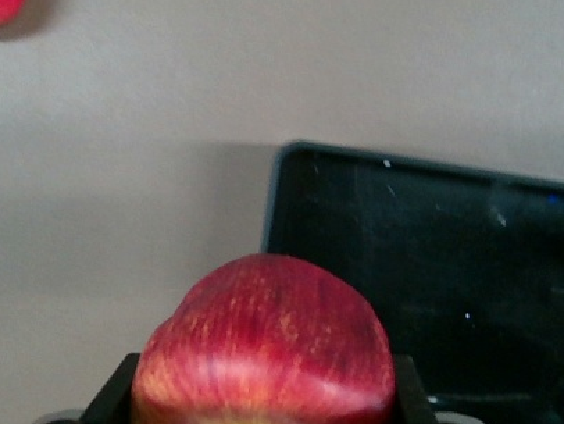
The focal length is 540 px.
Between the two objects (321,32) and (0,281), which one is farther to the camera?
(0,281)

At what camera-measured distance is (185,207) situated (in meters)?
0.400

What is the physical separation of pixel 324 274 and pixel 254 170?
24.7cm

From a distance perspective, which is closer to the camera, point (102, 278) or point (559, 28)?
point (559, 28)

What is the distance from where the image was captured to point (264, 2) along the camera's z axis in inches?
14.56

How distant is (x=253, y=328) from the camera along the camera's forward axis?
12.5 centimetres

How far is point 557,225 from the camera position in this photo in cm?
39.2

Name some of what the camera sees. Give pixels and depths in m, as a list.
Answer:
- apple (264,388): 0.118 m

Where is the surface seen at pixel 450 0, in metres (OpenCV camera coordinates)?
(0.118, -0.148, 0.366)

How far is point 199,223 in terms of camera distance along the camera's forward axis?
0.402 metres

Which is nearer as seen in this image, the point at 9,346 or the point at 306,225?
the point at 306,225

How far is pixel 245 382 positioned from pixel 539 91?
1.131 ft

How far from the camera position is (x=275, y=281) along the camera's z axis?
0.465 feet

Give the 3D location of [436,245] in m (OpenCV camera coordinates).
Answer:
(0.115, 0.025, 0.398)

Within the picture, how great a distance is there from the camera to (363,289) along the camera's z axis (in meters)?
0.406

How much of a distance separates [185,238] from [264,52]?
0.147 meters

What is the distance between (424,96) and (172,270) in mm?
225

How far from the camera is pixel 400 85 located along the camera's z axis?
1.240 ft
